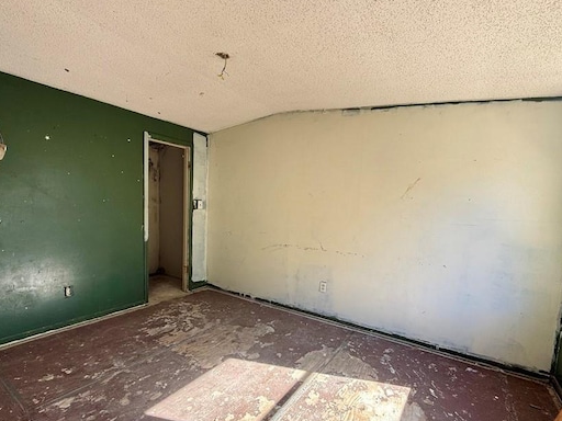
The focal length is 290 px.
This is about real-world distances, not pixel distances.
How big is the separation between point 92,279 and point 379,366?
2.92 m

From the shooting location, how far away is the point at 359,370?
2.29 meters

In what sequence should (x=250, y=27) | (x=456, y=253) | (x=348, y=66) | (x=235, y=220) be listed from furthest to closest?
(x=235, y=220) > (x=456, y=253) > (x=348, y=66) > (x=250, y=27)

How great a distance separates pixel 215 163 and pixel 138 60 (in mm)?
2015

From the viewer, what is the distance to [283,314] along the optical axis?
3.37m

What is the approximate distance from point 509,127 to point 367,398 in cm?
239

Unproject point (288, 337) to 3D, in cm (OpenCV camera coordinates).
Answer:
(7, 127, 279)

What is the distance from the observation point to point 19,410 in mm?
1610

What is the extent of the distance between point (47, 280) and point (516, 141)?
13.9 feet

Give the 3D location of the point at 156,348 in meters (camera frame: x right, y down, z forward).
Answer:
(-1.10, 1.22, 2.43)

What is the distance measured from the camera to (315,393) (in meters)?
1.96

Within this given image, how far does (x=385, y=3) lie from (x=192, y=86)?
1752mm

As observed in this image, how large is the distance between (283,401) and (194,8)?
239 centimetres

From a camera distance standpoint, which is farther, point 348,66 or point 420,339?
point 420,339

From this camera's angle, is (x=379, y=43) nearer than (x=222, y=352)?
Yes

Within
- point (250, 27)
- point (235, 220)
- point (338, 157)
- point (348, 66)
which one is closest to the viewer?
point (250, 27)

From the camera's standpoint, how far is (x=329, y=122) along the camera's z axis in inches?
128

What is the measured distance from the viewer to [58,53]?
2.07 m

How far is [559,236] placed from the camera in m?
2.28

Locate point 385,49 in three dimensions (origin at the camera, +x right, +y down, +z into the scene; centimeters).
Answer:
(63, -97, 185)

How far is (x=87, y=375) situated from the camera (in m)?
1.99

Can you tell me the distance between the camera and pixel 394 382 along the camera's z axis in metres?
2.15

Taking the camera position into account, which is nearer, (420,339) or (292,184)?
(420,339)
